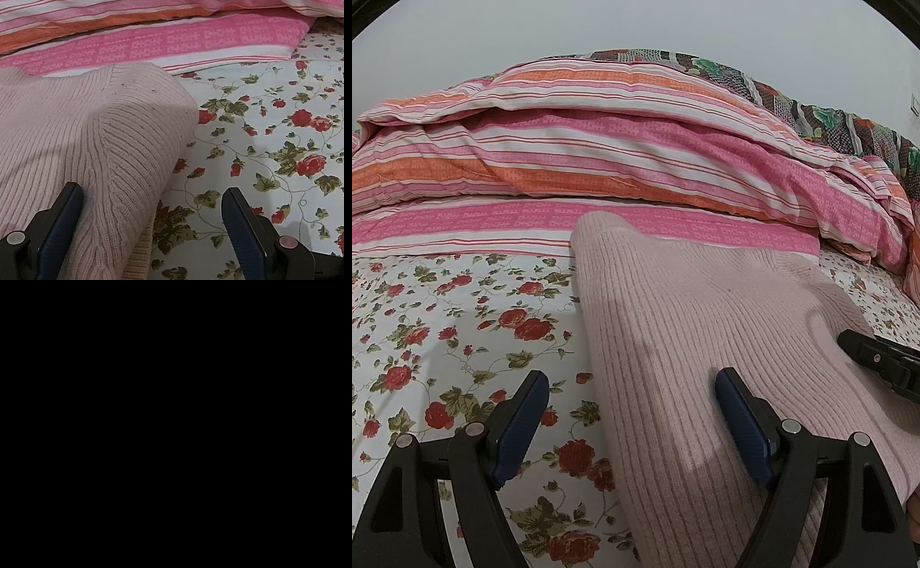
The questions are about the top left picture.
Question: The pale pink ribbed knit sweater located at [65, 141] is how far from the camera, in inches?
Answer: Approximately 5.2 inches.

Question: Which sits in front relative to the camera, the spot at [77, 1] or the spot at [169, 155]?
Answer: The spot at [169, 155].

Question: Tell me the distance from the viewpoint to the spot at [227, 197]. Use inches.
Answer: Approximately 4.2 inches.

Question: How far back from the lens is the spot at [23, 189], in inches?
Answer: Approximately 4.6 inches.

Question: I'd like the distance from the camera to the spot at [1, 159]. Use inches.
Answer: Approximately 5.1 inches.

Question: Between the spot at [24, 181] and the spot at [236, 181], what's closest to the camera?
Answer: The spot at [24, 181].

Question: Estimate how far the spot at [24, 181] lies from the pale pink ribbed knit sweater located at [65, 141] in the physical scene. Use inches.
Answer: Approximately 1.3 inches.

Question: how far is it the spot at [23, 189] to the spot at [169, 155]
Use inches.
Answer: Approximately 3.2 inches.

